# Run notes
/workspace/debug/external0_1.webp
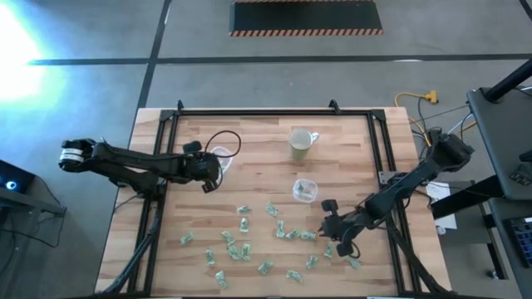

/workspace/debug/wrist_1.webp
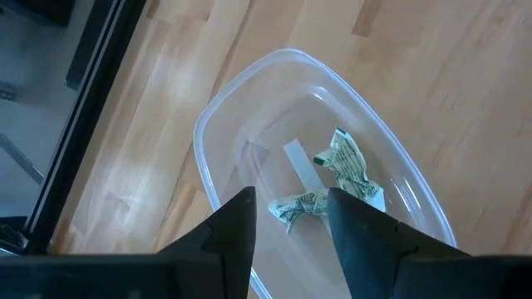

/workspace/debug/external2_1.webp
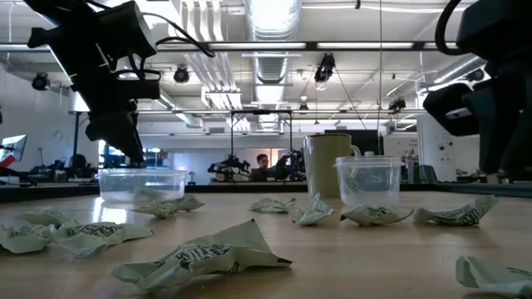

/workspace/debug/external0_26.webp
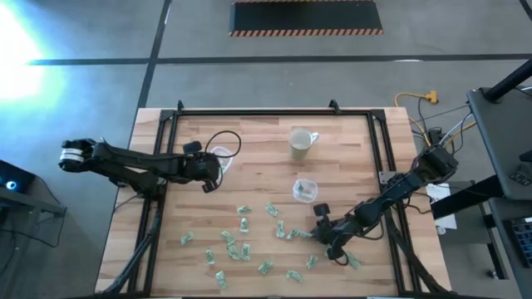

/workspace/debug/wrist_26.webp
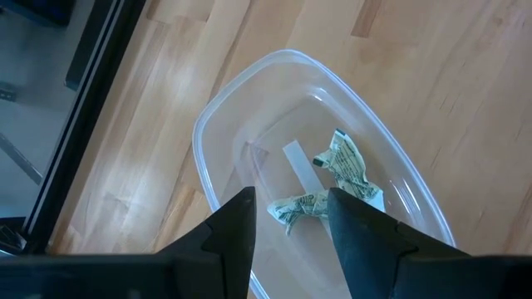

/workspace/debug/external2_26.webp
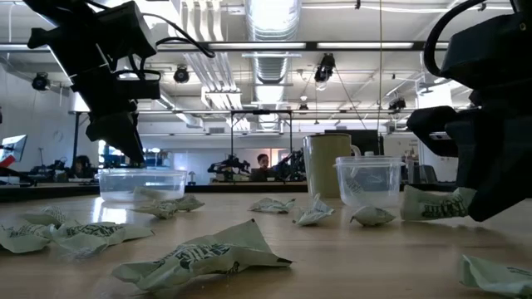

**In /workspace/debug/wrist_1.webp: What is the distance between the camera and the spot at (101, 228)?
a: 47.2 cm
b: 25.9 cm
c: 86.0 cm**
b

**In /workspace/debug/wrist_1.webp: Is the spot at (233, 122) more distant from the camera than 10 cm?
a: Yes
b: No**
a

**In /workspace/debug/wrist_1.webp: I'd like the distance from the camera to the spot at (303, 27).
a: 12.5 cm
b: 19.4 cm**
b

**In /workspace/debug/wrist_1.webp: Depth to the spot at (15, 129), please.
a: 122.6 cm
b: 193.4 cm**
b

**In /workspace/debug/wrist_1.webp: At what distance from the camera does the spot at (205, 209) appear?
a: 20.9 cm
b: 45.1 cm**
a

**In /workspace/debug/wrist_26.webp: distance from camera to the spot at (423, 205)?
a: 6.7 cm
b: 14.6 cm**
b

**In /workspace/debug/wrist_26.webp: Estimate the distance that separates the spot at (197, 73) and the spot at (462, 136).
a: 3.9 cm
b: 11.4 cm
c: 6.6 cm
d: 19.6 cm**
d

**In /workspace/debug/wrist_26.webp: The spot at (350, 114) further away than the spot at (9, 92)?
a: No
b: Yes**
a

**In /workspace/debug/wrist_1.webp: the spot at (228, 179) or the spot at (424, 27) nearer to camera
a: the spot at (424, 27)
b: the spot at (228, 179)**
a

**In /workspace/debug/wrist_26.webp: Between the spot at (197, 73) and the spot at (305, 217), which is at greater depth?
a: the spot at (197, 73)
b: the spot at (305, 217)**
a

